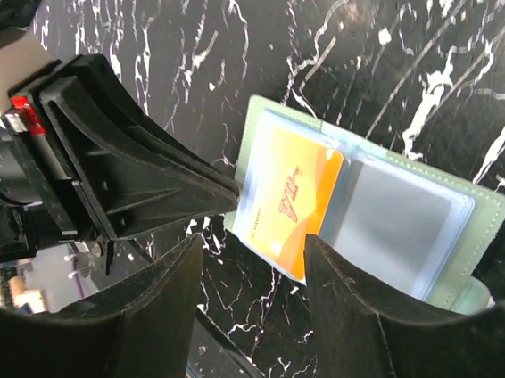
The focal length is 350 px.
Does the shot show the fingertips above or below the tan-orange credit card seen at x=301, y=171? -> In the shot, the fingertips are below the tan-orange credit card seen at x=301, y=171.
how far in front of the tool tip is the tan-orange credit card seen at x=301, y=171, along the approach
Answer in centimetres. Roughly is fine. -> For the fingertips to be even with the tan-orange credit card seen at x=301, y=171, the arm must advance 7cm.
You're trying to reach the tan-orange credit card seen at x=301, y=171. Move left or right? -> The side of the gripper that the tan-orange credit card seen at x=301, y=171 is on is the right.
